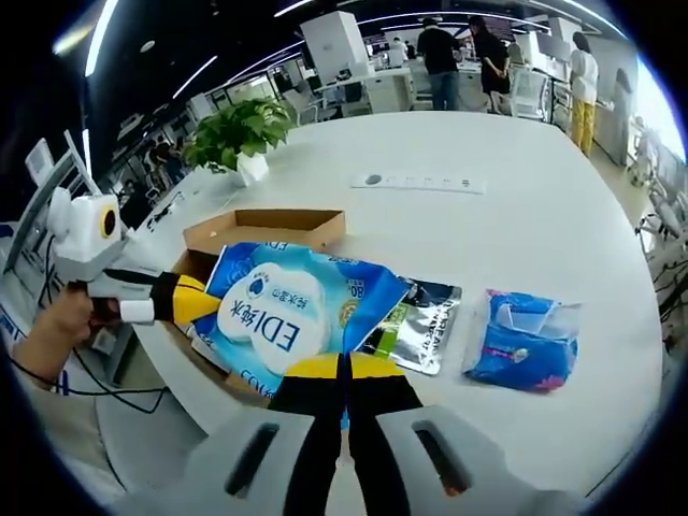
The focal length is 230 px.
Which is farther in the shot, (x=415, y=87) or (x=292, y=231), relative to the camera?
(x=415, y=87)

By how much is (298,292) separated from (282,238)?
28.6 cm

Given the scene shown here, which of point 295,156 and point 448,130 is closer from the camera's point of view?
point 448,130

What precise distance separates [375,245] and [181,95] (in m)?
6.993

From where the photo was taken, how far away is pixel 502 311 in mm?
180

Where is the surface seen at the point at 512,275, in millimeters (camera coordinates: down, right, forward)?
(31, 240, 257)

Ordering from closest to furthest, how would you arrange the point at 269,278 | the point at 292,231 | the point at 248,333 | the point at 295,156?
the point at 248,333 → the point at 269,278 → the point at 292,231 → the point at 295,156

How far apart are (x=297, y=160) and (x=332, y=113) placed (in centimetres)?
272.9

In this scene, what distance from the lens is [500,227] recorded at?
315mm

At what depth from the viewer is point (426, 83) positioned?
2.069 m

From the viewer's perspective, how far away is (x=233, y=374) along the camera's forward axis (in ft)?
0.636

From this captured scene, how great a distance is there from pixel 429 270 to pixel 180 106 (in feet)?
23.053

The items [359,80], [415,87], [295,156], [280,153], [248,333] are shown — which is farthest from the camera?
[359,80]

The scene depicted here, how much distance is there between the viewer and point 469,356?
21.3 cm

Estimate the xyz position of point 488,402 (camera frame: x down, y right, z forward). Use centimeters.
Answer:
(16.4, 15.9, 17.0)

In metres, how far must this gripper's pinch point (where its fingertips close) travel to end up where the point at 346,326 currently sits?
0.017

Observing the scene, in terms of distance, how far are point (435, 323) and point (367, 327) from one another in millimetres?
176

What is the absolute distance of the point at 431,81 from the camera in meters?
1.921

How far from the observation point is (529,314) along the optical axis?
0.542 ft

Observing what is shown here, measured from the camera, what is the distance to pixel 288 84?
4497mm

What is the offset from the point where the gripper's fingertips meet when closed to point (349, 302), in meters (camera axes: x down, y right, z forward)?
(-0.027, -0.008, 0.004)

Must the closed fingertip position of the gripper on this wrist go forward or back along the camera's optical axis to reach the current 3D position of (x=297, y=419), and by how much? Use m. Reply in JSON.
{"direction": "back", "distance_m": 0.071}

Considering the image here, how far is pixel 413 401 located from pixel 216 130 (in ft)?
2.293

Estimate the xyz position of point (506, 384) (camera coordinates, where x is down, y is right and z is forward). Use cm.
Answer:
(14.3, 17.9, 16.9)

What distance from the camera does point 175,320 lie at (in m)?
0.148

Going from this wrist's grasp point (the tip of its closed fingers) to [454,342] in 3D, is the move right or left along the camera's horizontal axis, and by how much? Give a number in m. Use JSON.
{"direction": "right", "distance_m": 0.120}

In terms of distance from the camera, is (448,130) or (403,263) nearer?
(403,263)
